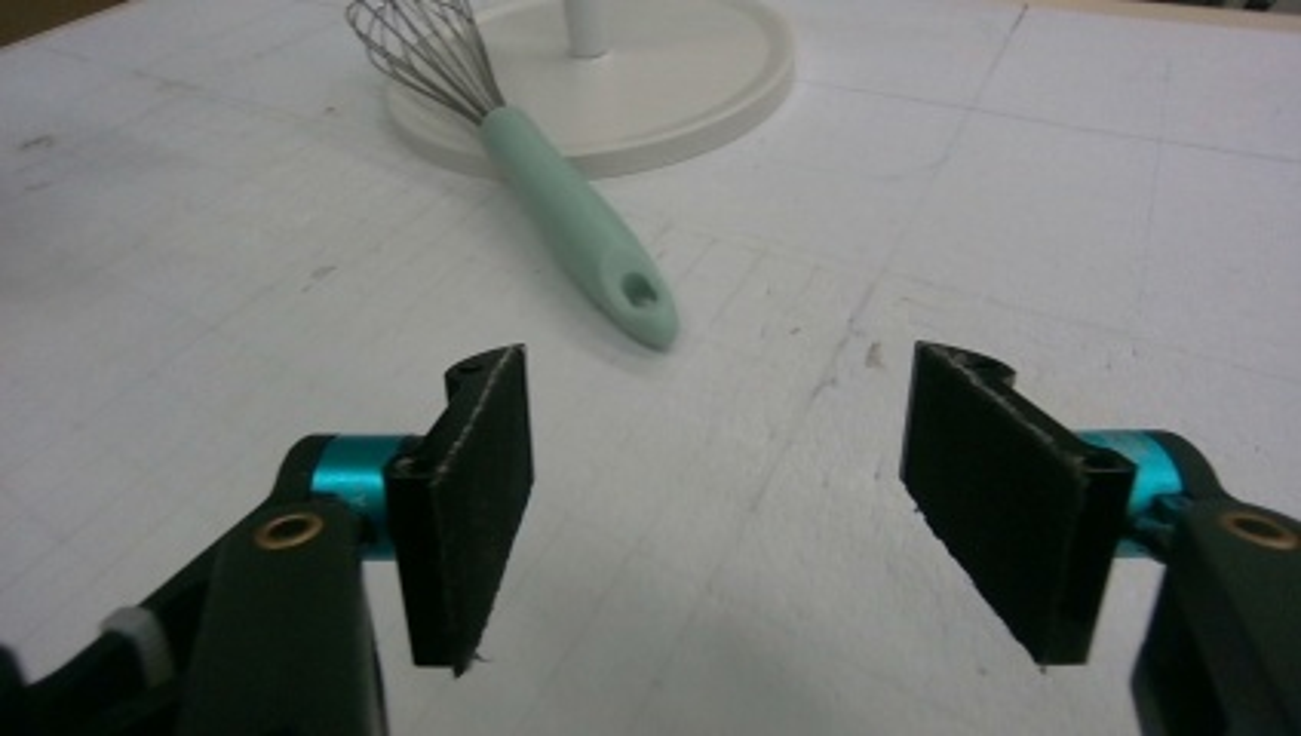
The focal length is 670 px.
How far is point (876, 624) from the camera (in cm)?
14.7
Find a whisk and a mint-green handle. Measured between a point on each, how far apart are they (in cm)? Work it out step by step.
Whisk: at (428, 50), depth: about 36.1 cm
Mint-green handle: at (593, 243), depth: about 21.6 cm
Offset across the image: about 16.7 cm
Depth offset = 36.1 - 21.6 = 14.5 cm
Total distance = sqrt(offset across the image^2 + depth offset^2) = sqrt(16.7^2 + 14.5^2) = 22.1 cm
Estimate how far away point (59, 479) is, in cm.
19.5
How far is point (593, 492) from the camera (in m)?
0.177
